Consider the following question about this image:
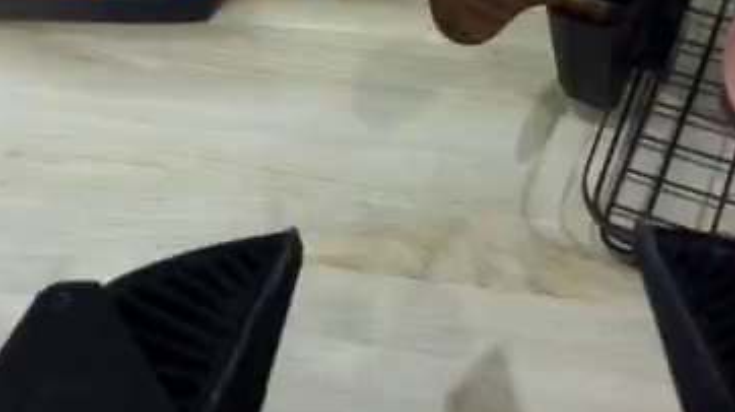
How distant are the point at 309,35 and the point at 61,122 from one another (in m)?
0.20

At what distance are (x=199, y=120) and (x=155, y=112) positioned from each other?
36 mm

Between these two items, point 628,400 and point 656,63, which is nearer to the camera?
point 628,400

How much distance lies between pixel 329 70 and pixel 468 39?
0.749 ft

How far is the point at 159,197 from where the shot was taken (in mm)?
546

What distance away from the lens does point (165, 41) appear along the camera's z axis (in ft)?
1.95

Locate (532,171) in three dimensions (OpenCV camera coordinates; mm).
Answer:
(114, -24, 500)

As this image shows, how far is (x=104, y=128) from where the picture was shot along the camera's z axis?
57.6 cm

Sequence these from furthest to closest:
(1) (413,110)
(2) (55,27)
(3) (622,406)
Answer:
1. (2) (55,27)
2. (1) (413,110)
3. (3) (622,406)

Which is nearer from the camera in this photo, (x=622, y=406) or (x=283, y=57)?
(x=622, y=406)

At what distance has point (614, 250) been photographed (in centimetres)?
46.9

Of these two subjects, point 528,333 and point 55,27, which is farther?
point 55,27

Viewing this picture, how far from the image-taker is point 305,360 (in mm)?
485

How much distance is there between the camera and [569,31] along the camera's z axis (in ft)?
1.33

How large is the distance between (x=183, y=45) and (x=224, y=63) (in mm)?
39

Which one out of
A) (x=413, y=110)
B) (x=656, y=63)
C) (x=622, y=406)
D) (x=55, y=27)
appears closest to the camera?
(x=622, y=406)

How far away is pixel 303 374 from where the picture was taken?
48.2cm

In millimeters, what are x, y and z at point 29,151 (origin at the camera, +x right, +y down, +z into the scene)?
(-247, -41, 580)

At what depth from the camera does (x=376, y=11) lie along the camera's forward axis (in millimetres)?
570

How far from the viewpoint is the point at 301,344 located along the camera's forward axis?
0.49 m

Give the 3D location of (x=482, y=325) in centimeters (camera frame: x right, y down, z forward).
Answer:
(7.3, 7.6, 47.1)

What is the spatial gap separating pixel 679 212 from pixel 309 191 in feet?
0.82

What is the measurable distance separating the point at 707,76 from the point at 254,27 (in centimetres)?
34.1
